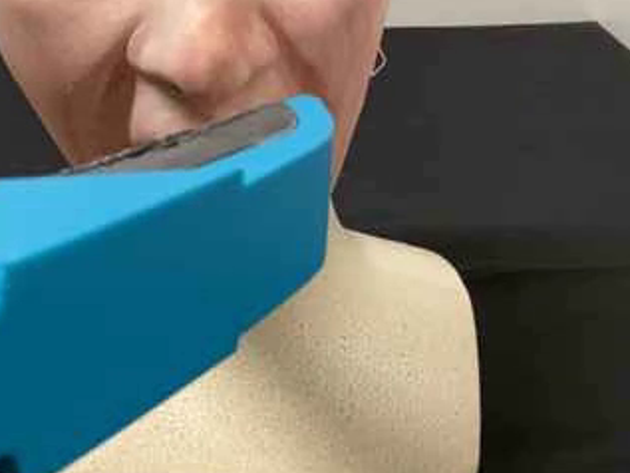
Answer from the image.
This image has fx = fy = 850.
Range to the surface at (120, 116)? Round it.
23 centimeters.
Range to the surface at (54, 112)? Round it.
24 centimeters.
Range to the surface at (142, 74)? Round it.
22 centimeters.
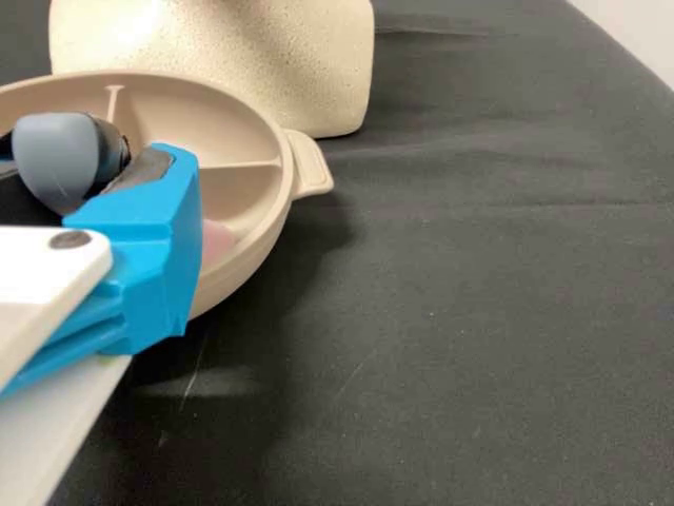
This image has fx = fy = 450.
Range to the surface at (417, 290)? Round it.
22 centimeters.
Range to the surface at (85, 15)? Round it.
28 centimeters.
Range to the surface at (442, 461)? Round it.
17 centimeters.
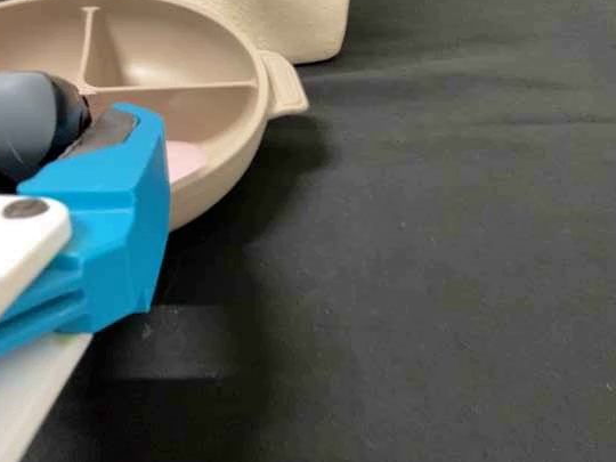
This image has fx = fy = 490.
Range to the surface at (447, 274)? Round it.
22 centimeters.
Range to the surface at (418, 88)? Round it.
31 centimeters.
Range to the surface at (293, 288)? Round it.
21 centimeters.
